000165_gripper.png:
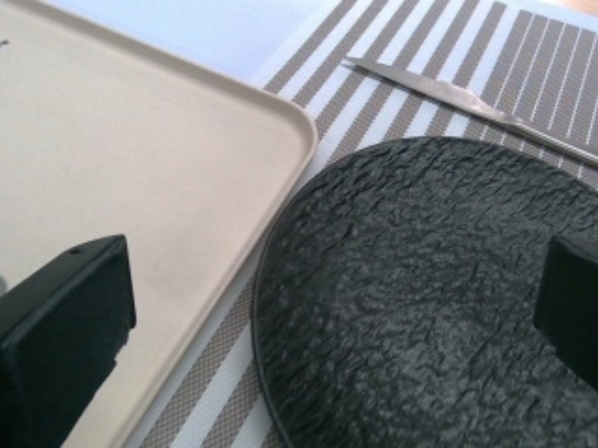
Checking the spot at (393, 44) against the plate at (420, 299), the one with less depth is the plate at (420, 299).
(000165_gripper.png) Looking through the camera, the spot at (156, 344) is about 0.192 metres away.
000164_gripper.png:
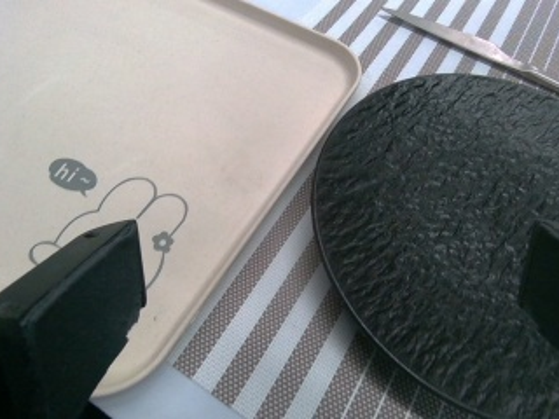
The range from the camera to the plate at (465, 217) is 0.212 metres.
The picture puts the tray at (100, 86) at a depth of 0.263 metres.
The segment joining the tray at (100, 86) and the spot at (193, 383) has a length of 0.203 metres.
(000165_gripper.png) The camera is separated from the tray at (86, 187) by 0.235 metres.
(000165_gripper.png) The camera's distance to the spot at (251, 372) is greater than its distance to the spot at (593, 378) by 0.112 metres.
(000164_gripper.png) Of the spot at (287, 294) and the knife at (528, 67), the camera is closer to the spot at (287, 294).
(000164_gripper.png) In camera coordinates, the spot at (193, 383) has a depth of 0.179 metres.
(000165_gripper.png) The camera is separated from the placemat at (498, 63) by 0.310 metres.
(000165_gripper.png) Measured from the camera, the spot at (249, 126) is 0.263 metres away.
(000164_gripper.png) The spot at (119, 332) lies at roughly 0.081 metres from the camera.
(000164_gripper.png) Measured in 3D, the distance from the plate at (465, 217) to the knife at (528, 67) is 0.159 metres.
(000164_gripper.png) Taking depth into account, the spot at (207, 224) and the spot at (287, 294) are 0.060 metres apart.
